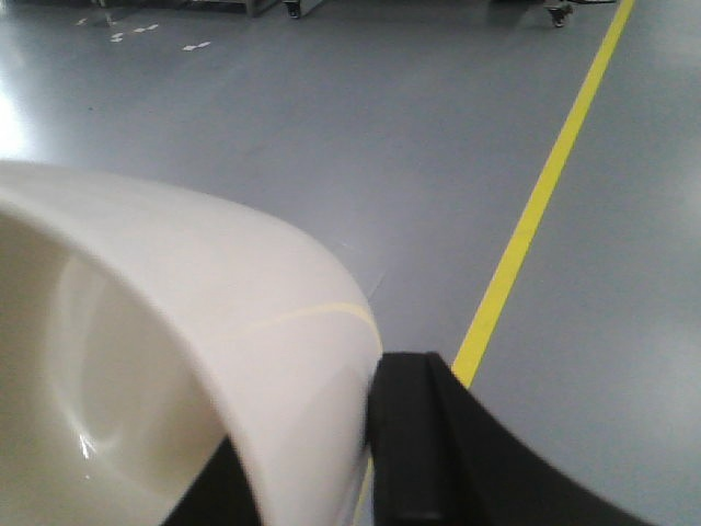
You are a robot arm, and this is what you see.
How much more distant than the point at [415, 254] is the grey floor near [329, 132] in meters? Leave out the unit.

0.56

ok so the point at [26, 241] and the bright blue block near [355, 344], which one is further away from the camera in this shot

No bright blue block visible

